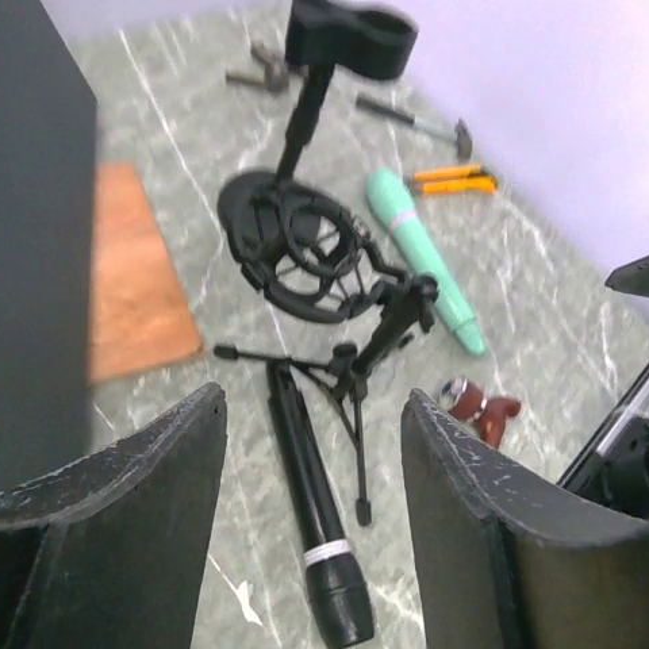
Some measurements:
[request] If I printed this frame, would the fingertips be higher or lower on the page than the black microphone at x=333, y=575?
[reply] higher
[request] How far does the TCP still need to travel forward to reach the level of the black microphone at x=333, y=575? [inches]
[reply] about 1.8 in
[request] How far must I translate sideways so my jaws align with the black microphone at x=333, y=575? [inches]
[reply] 0.1 in to the right
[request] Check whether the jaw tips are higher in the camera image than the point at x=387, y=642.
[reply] yes
